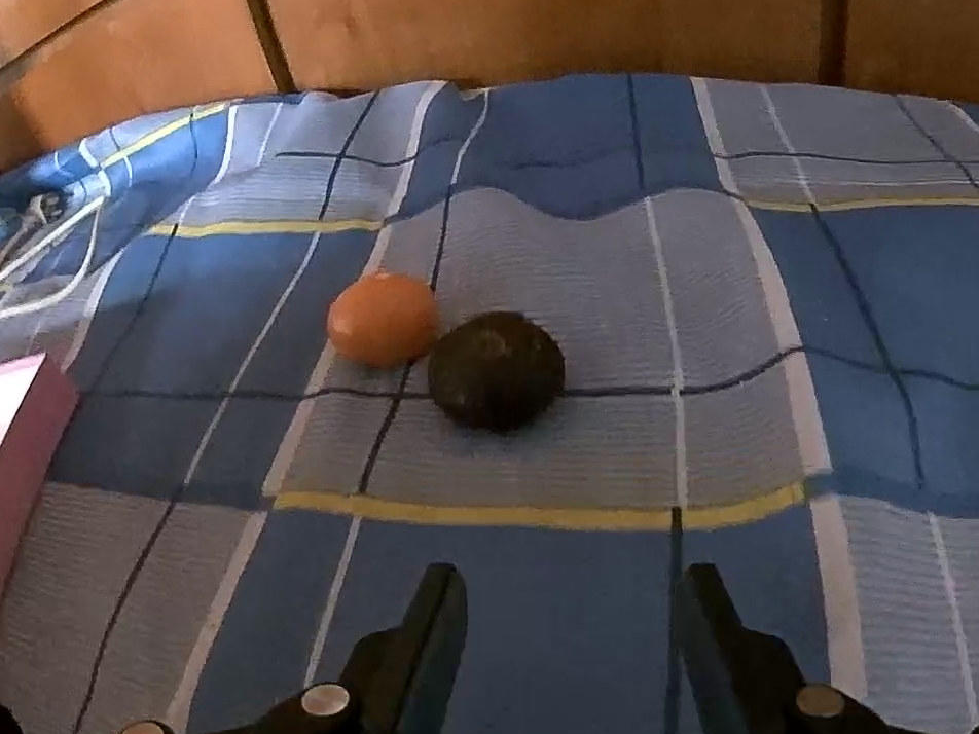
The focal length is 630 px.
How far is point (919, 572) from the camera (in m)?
0.139
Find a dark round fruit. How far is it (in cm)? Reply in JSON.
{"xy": [495, 368], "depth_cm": 18.7}
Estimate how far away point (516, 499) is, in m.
0.178
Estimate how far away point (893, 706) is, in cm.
11.8
